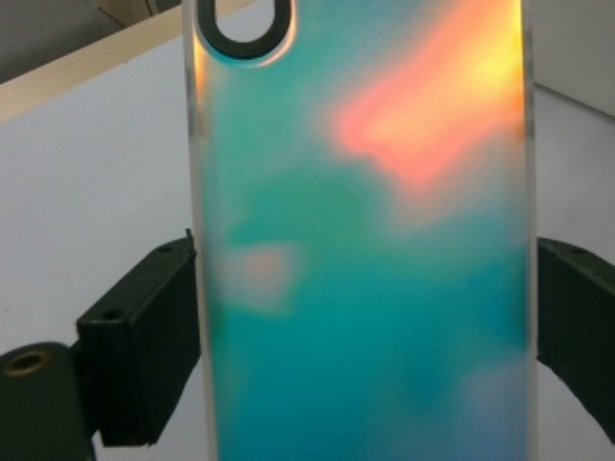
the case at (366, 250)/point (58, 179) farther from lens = point (58, 179)
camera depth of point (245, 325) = 3.1 inches
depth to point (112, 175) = 10.9 inches
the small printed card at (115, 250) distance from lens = can't see any small printed card
